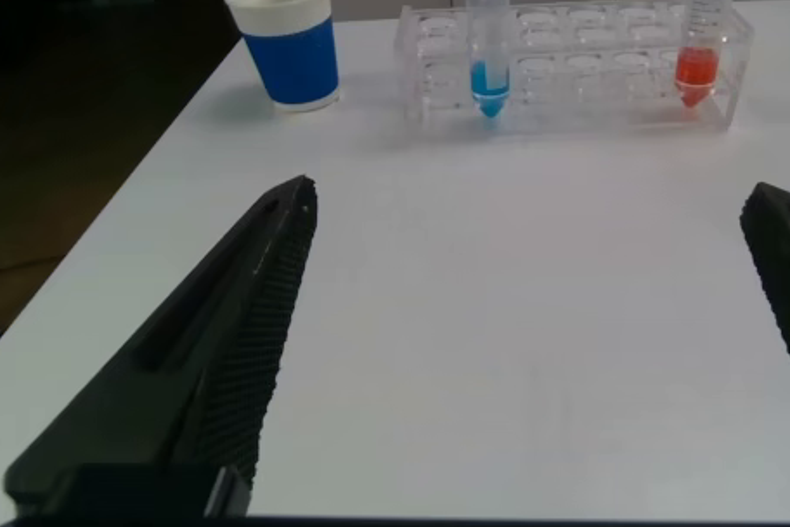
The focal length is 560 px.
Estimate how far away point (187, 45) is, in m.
2.470
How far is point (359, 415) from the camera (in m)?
0.251
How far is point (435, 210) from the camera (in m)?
0.356
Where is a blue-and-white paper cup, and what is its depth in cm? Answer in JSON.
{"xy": [281, 6], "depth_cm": 39.5}
